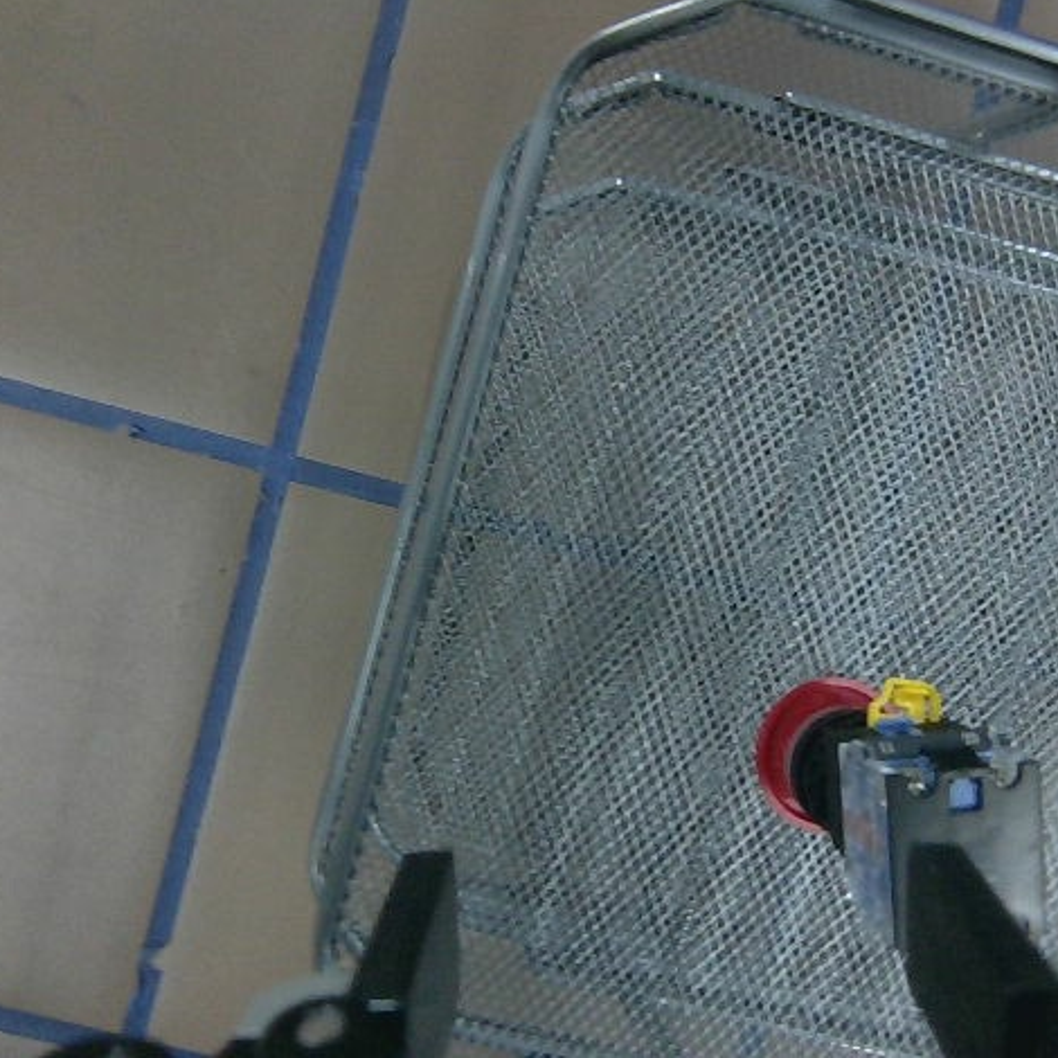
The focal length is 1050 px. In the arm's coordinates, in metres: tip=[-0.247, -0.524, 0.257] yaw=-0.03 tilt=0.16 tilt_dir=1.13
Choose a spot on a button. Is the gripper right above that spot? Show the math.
Button: at (804, 757)
Spot straight below the gripper: (594, 688)
Gap right in the image: about 0.059 m
Gap up in the image: about -0.011 m
Image right, in the arm's axes = (cos(yaw), sin(yaw)) = (cos(-0.03), sin(-0.03)) = (1.000, -0.030)
Image up, in the arm's axes = (-sin(yaw), cos(yaw)) = (0.030, 1.000)
Move = gap right * image right + gap up * image up = 0.059 * (1.000, -0.030) + (-0.011) * (0.030, 1.000) = (0.059, -0.013) m
Target = tip + move = (-0.247, -0.524) + (0.059, -0.013) = (-0.188, -0.537) m
Distance to move = sqrt(0.059^2 + (-0.013)^2) = 0.060 m
Lined up (within 0.02 m)? 0.060 >= 0.02, so no
